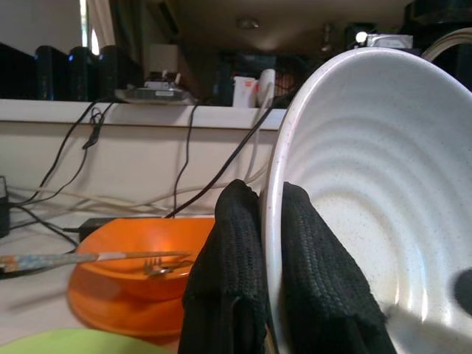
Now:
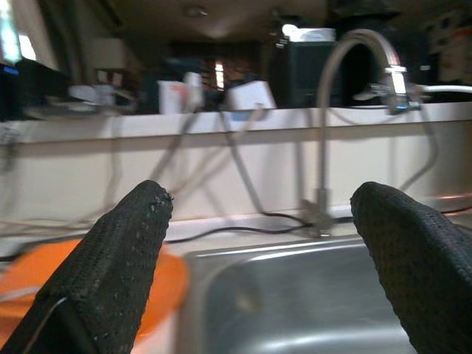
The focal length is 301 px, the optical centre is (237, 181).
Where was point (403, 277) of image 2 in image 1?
on the gripper
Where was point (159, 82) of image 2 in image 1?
[234, 78]
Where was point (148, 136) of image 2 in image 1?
[220, 128]
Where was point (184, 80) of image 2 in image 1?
[260, 77]
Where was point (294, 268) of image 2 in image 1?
hidden
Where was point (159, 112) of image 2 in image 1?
[232, 105]
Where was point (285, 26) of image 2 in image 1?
[358, 33]
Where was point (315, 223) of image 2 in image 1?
hidden
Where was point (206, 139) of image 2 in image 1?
[276, 136]
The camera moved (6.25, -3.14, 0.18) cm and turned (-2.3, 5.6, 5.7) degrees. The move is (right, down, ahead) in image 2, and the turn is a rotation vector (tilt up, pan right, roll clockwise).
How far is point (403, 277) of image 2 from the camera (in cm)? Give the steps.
Same point in image 1: it moves with the camera, so can't triangulate
Estimated depth: about 7.5 cm
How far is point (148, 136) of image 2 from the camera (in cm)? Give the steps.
Same point in image 1: (220, 128)
Lens distortion: small
Without the rotation = (220, 128) rotated by (2.3, -5.6, -5.7) degrees = (184, 118)
Disparity in x = 184 - 148 = 36 px
Pixels from centre = 184 - 237 = -53 px
Depth = (focal length * move right - pixels from centre * move ahead) / disparity = (301 * 6.25 - (-53) * 0.18) / 36 = (1881.25 - (-9.54)) / 36 = 1890.79 / 36 = 52.5 cm
